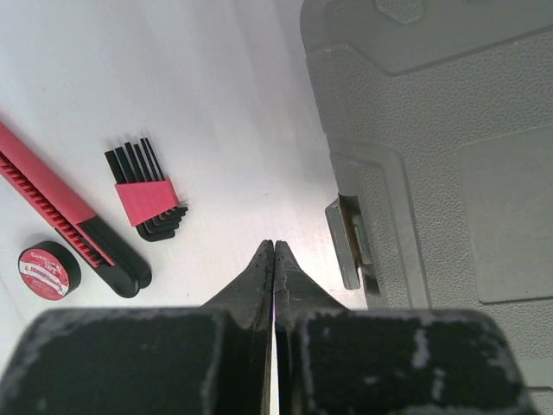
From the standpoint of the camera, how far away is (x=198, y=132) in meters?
0.186

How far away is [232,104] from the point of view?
0.176 meters

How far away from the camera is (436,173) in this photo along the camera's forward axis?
0.392 ft

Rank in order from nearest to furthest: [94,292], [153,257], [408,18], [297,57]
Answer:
[408,18], [297,57], [153,257], [94,292]

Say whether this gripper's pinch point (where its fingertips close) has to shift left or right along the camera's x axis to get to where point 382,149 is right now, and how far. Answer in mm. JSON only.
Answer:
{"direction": "right", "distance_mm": 39}

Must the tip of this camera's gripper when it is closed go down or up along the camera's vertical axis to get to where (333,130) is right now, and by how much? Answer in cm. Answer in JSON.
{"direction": "up", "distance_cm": 4.7}

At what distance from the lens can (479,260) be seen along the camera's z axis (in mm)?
126

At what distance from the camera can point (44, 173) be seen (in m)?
0.213

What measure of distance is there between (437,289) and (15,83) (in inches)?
10.15

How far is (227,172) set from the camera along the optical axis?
7.46 inches

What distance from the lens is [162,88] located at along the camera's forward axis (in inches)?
7.16

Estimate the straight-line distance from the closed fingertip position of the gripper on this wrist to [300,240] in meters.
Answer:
0.046

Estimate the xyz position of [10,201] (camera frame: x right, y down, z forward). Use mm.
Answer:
(-190, -5, 235)

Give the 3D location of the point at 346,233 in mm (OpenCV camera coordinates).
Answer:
(27, 11, 138)

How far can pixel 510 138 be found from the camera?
111 millimetres

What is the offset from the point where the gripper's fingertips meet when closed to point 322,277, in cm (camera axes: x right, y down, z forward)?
(2.8, 2.2, 4.9)

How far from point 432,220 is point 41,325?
12.3 cm

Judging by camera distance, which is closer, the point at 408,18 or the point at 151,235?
the point at 408,18

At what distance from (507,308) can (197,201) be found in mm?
161

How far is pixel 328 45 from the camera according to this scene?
11.4 cm

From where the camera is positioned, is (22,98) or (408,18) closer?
(408,18)

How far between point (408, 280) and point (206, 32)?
15.0cm

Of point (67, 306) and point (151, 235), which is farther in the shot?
point (67, 306)

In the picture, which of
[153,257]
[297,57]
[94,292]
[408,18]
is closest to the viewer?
[408,18]

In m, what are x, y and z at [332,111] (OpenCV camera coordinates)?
(0.019, -0.035, 0.121)

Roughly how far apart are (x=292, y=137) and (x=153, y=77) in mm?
83

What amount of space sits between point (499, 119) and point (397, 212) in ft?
0.148
